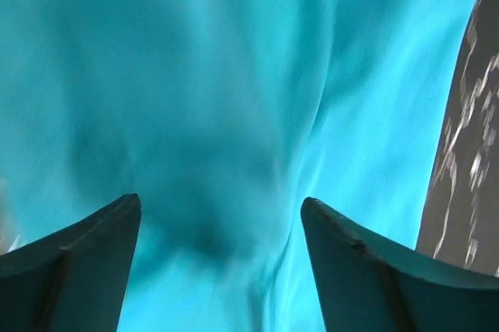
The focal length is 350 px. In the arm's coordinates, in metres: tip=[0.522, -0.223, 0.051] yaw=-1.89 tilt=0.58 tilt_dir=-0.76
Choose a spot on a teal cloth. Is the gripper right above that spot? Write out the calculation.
Teal cloth: pixel (223, 80)
Where the gripper would land: (211, 187)
Offset right in the picture ≈ 0.006 m
Offset up in the picture ≈ 0.050 m
Picture right, in the arm's axes = (cos(yaw), sin(yaw)) = (cos(-1.89), sin(-1.89)) = (-0.314, -0.949)
Picture up, in the arm's axes = (-sin(yaw), cos(yaw)) = (0.949, -0.314)
Move = offset right × picture right + offset up × picture up = 0.006 × (-0.314, -0.949) + 0.050 × (0.949, -0.314) = (0.046, -0.021) m
Goal = tip + move = (0.522, -0.223) + (0.046, -0.021) = (0.568, -0.244) m
Length of the move = √(0.046² + (-0.021)²) = 0.051 m
Lined up (within 0.02 m)? 0.051 ≥ 0.02, so no
